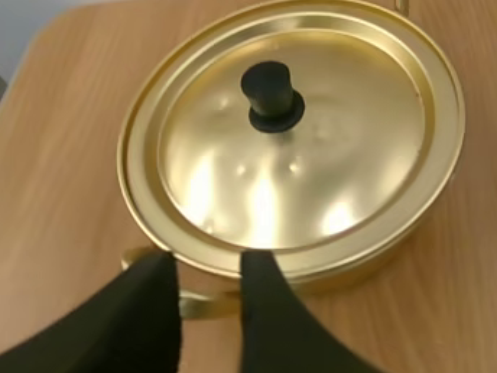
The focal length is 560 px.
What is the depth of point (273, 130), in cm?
25.9
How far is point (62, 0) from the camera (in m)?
0.498
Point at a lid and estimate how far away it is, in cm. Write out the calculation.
Pixel: (296, 133)
Opposite edges: (141, 225), (444, 56)
Size in the image = √((444 - 141)² + (225 - 56)²) = 347 px
Real size ≈ 16.3 cm
Depth = focal length · real size / size in the image = 560 · 16.3 / 347 = 26.3 cm
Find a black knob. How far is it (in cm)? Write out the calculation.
Pixel: (278, 107)
Opposite edges: (264, 63), (281, 130)
Size in the image = √((281 - 264)² + (130 - 63)²) = 69 px
Real size ≈ 3.2 cm
Depth = focal length · real size / size in the image = 560 · 3.2 / 69 = 26.0 cm
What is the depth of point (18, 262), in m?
0.353
